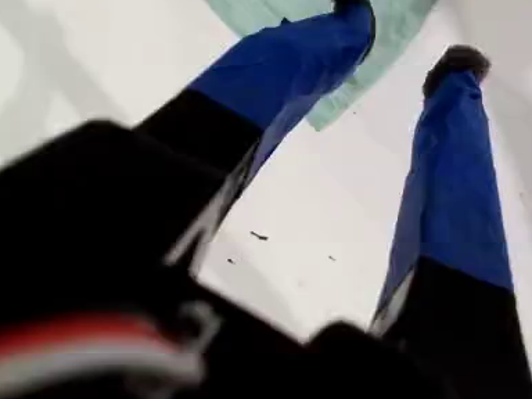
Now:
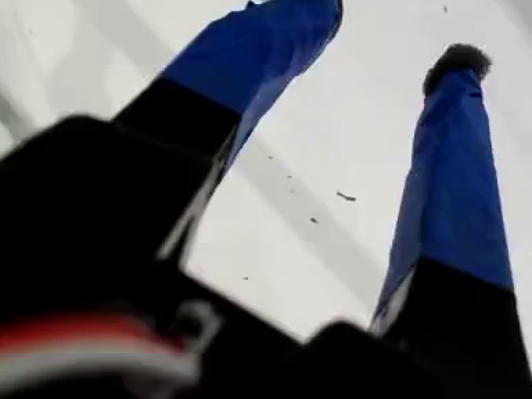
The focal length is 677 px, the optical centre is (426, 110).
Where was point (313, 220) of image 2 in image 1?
[230, 261]
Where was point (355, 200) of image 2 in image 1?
[267, 239]
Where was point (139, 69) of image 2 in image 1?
[76, 113]
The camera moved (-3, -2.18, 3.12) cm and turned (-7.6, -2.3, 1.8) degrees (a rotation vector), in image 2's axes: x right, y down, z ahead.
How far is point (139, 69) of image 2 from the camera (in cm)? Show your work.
In image 1: (76, 113)
Lens distortion: small
With the camera's turn undone = (76, 113) rotated by (7.6, 2.3, -1.8) degrees = (106, 34)
Disparity in y = 34 - 69 = -35 px
Pixels from centre = 34 - 110 = -76 px
Depth = (focal length × move down - pixels from centre × move ahead) / disparity = (677 × (-2.18) - (-76) × 3.12) / (-35) = (-1475.86 - (-237.12)) / (-35) = -1238.74 / (-35) = 35.4 cm
